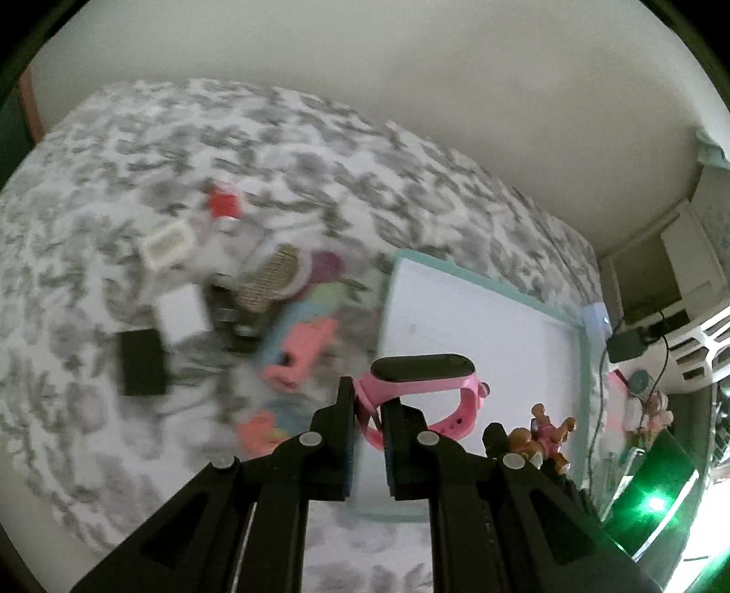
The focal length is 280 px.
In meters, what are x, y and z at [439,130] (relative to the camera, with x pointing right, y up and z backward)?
(0.133, 0.322, -0.404)

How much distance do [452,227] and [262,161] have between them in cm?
24.3

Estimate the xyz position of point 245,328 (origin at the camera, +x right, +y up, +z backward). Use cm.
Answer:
(-8.3, -1.1, -18.6)

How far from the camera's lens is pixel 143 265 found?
0.201 meters

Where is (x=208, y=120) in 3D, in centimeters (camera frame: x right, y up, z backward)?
(-21.8, 27.1, -28.0)

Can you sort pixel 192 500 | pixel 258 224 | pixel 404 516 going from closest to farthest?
pixel 192 500, pixel 404 516, pixel 258 224

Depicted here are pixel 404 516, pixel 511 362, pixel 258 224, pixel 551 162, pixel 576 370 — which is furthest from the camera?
pixel 551 162

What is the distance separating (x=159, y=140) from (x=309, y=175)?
8.99 inches

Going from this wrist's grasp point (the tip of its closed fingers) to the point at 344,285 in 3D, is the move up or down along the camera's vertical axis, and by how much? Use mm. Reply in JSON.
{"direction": "up", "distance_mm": 59}

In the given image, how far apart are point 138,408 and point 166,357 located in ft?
0.172

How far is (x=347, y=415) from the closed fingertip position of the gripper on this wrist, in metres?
0.039

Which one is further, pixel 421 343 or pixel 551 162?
pixel 551 162

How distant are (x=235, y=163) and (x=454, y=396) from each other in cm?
34.4

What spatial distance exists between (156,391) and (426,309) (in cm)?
25.0

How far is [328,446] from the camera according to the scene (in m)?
0.079

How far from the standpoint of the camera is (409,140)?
37.0 cm

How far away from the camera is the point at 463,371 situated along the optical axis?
10.2cm

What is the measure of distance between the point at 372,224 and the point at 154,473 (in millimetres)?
317

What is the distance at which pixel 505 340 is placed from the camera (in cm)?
28.9

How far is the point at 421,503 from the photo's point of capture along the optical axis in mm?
205

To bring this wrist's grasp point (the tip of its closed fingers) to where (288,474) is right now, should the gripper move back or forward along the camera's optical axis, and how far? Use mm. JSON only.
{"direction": "back", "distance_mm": 67}

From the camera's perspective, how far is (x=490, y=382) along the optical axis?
0.874 feet

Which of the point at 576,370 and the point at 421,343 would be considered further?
the point at 576,370

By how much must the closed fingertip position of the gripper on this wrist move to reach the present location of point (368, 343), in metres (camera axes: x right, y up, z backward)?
(0.004, 0.008, -0.114)

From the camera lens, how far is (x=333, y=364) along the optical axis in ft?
0.752

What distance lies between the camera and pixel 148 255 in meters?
0.185

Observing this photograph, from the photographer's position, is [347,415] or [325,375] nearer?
[347,415]
